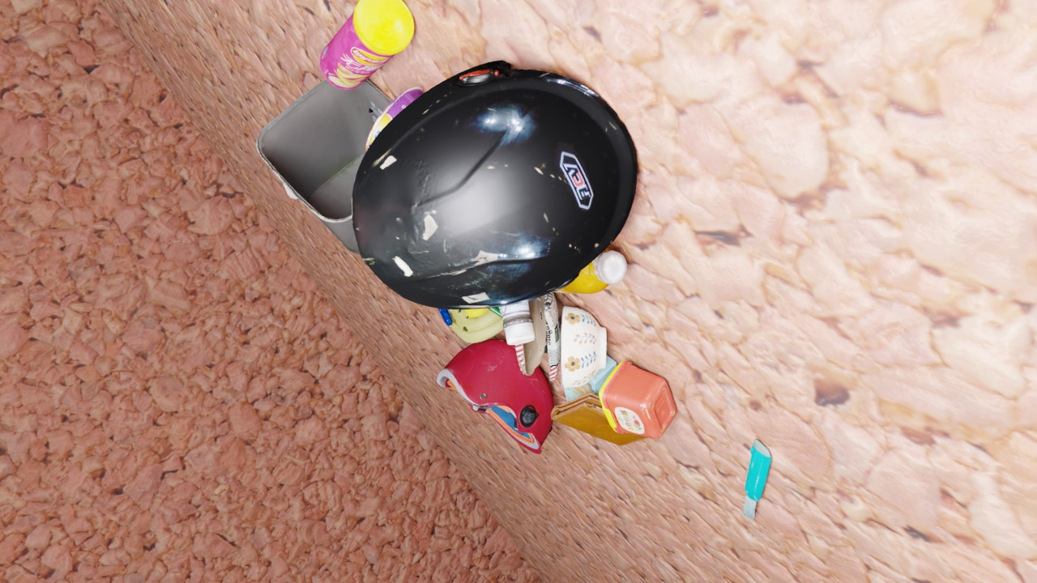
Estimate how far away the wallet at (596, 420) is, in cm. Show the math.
Edge pixels: (556, 405), (642, 438)
Real size across the line of sight ≈ 13.8 cm
Size in pixels = √((642 - 556)² + (438 - 405)²) = 92 px
Focal length ≈ 740 px
Distance = focal length · real size / size in pixels = 740 · 13.8 / 92 = 111.0 cm
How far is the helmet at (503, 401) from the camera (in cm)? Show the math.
Edge pixels: (453, 357), (551, 429)
Real size across the line of sight ≈ 22.5 cm
Size in pixels = √((551 - 453)² + (429 - 357)²) = 122 px
Distance = focal length · real size / size in pixels = 740 · 22.5 / 122 = 136.5 cm
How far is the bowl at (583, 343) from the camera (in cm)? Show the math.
Edge pixels: (578, 308), (577, 387)
Real size across the line of sight ≈ 11.0 cm
Size in pixels = √((578 - 577)² + (387 - 308)²) = 79 px
Distance = focal length · real size / size in pixels = 740 · 11.0 / 79 = 103.0 cm
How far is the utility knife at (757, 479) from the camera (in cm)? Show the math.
Edge pixels: (762, 442), (750, 518)
Real size across the line of sight ≈ 10.1 cm
Size in pixels = √((762 - 750)² + (518 - 442)²) = 77 px
Distance = focal length · real size / size in pixels = 740 · 10.1 / 77 = 97.1 cm
